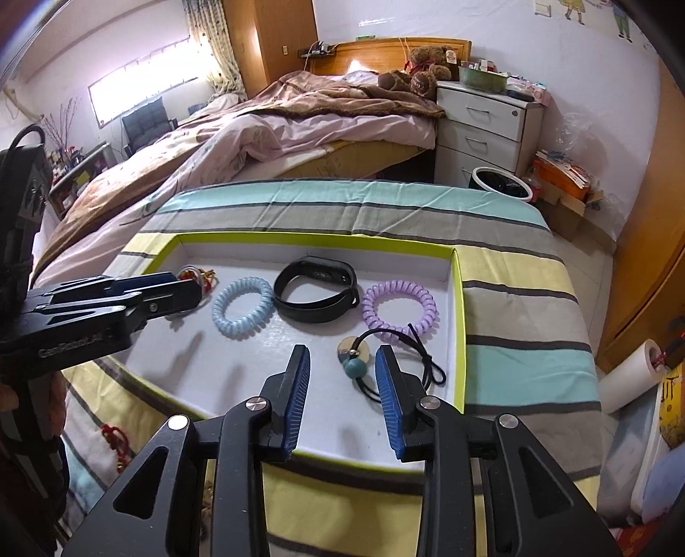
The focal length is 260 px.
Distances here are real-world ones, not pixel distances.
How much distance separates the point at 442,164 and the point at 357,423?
1211 mm

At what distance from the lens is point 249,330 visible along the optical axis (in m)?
0.190

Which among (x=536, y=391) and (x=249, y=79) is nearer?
(x=536, y=391)

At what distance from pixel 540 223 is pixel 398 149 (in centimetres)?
82.9

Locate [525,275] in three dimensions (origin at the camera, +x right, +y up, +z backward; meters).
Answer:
(0.166, 0.011, -0.195)

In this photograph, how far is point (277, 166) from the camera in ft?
2.344

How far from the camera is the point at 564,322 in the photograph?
15.7cm

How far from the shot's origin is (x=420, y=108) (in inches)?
33.96

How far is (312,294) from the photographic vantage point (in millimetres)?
208

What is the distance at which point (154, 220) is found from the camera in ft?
1.162

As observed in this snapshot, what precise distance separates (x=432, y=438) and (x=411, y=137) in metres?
1.058

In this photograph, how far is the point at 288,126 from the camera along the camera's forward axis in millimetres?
732

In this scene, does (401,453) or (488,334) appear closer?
(401,453)

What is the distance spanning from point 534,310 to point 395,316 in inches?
4.64

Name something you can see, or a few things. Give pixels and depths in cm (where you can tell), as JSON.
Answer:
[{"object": "white nightstand", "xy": [484, 129], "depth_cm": 78.4}, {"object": "red knotted ornament", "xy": [112, 435]}, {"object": "unmade bed", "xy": [300, 124], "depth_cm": 75.6}]

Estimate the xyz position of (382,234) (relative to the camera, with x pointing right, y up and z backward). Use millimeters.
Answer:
(40, 52, -248)

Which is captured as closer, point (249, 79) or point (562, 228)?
point (562, 228)

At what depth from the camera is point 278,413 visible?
0.242 feet
